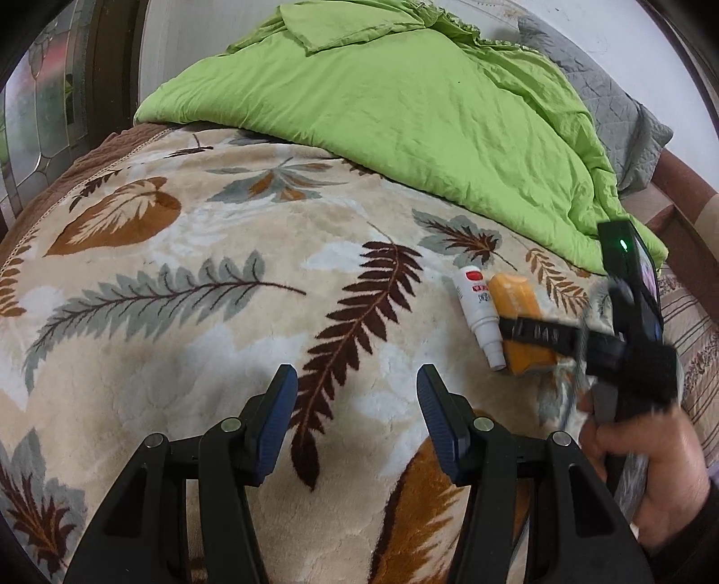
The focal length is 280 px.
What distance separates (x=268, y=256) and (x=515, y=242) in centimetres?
37.8

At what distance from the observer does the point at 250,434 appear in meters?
0.073

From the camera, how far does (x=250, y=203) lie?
25.5 centimetres

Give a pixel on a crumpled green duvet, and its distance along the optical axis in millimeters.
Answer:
(404, 99), 360 millimeters

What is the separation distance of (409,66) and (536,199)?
34.4 centimetres

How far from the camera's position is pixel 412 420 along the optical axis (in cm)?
16.2

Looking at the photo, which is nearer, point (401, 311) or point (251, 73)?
point (401, 311)

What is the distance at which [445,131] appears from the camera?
0.386 metres

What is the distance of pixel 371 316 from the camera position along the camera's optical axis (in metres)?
0.209

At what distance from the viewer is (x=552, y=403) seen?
200 millimetres

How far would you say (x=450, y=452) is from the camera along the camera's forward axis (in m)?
0.072

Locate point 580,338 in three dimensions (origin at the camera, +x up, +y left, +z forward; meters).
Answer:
(-0.023, -0.133, 0.124)

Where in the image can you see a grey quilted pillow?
(615, 117)

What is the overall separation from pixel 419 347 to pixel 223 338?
14.0cm

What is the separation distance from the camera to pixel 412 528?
0.367ft

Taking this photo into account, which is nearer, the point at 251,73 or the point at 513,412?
the point at 513,412

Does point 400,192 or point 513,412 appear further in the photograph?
point 400,192

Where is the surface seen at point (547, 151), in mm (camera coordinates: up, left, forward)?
(327, -417, 439)

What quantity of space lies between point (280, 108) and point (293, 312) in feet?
1.112
